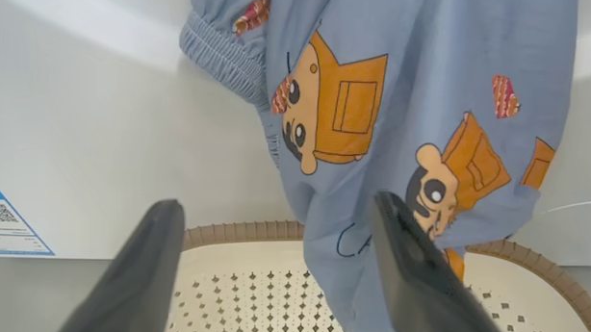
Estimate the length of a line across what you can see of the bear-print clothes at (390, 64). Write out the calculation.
True size ≈ 16.8 cm
Endpoints: (183, 50), (572, 78)
Apparent size = sqrt((572 - 183)^2 + (78 - 50)^2) = 390 px
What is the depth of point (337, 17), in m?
0.162
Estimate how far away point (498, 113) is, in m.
0.197
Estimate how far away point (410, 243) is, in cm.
8.4
